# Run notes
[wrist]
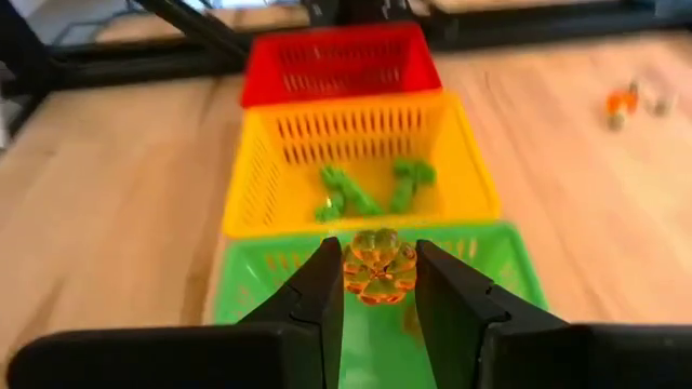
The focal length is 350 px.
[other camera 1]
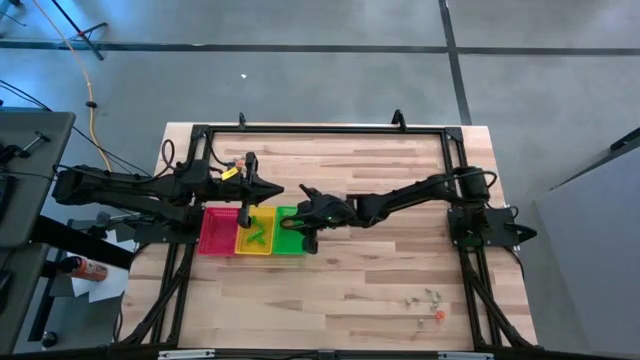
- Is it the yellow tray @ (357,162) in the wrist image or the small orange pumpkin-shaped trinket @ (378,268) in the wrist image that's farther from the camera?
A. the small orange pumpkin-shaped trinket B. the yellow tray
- B.
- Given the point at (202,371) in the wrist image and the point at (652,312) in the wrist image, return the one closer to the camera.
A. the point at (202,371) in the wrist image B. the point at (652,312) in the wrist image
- A.
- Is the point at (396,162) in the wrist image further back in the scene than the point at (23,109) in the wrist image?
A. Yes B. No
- B.
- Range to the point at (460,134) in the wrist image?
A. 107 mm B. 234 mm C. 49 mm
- B.
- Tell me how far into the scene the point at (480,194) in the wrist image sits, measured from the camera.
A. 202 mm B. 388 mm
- A.
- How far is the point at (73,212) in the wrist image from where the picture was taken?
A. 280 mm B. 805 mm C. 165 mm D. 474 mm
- A.
